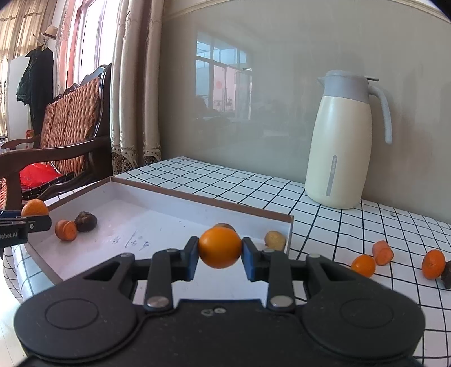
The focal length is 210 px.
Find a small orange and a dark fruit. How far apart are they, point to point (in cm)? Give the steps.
Small orange: pixel (220, 245), depth ≈ 12.9 cm
Dark fruit: pixel (85, 221), depth ≈ 27.1 cm
Gap across the image ≈ 20.7 cm
Depth gap = 27.1 - 12.9 = 14.2 cm
Straight-line distance = √(gap across the image² + depth gap²) = √(20.7² + 14.2²) = 25.1 cm
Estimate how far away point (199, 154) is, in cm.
69.6
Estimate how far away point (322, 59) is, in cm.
40.0
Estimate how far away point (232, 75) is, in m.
0.55
